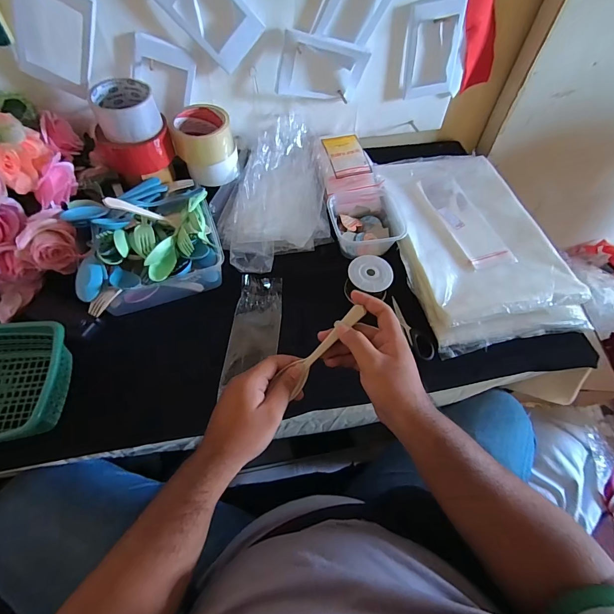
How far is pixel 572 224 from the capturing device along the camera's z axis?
5.254 ft

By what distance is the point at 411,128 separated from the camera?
717mm

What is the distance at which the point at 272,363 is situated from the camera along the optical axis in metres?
0.387

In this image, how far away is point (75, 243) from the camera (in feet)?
1.705

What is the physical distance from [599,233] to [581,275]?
22.68 inches

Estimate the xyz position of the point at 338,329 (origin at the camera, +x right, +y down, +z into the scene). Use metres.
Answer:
(0.036, 0.026, 0.405)

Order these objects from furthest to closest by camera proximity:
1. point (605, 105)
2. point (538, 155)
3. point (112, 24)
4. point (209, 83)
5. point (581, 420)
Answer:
point (538, 155) → point (605, 105) → point (581, 420) → point (209, 83) → point (112, 24)

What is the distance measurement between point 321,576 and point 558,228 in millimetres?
1863

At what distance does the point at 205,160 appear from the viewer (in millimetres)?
578

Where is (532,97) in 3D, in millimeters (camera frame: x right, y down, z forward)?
(854, -796, 1341)

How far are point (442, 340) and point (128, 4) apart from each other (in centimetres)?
65.4

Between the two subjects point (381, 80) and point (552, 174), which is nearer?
point (381, 80)

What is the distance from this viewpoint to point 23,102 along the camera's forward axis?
49.9 centimetres

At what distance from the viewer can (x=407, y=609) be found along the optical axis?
0.265 meters

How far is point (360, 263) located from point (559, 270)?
31.9 cm

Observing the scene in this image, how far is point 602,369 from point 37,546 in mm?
1144

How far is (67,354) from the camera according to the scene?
0.474 m

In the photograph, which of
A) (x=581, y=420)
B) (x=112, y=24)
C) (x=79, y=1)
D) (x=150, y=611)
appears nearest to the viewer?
(x=150, y=611)

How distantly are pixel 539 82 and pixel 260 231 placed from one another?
1.362 metres

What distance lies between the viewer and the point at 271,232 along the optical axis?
599mm

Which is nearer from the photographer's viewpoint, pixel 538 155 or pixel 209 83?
pixel 209 83

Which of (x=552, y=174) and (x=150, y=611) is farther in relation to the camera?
(x=552, y=174)

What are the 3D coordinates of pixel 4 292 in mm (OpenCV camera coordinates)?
(-442, -22, 515)
